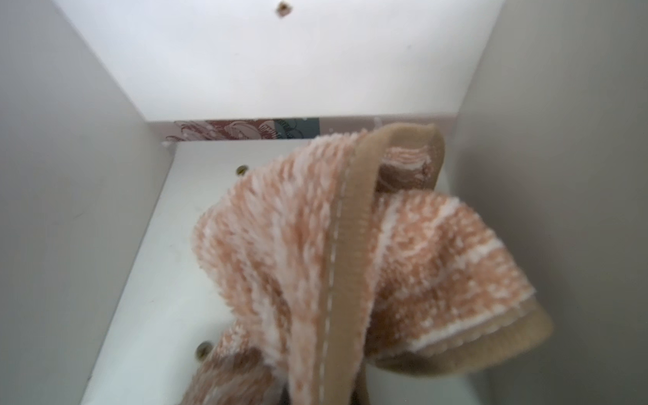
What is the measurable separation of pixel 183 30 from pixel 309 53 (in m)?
0.053

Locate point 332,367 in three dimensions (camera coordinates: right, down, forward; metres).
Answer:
(0.002, 0.037, 0.061)

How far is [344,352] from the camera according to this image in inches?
2.45

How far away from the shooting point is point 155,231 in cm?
14.2

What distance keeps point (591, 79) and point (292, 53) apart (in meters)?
0.100

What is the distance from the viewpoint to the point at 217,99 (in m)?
0.137

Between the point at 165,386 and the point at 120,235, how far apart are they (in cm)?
6.9

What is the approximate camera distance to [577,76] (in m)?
0.072

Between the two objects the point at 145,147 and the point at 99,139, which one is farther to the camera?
the point at 145,147

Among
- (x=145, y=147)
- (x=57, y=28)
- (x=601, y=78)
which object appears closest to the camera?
(x=601, y=78)

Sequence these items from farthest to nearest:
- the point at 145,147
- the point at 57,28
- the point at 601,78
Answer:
the point at 145,147 → the point at 57,28 → the point at 601,78

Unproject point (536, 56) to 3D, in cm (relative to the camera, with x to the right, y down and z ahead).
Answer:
(6.8, -4.3, 8.6)

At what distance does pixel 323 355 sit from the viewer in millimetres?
62

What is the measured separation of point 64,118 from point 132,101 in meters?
0.039

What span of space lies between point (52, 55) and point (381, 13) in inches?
4.94

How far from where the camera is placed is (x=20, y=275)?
0.281 feet

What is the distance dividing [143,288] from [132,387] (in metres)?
0.040

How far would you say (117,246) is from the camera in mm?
122

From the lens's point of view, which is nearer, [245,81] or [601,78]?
[601,78]

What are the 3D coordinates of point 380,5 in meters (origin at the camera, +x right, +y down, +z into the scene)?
(0.021, -0.069, 0.099)

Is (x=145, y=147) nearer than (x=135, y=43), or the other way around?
(x=135, y=43)

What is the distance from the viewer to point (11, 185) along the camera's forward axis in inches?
3.26

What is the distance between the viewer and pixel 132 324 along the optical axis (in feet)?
0.394
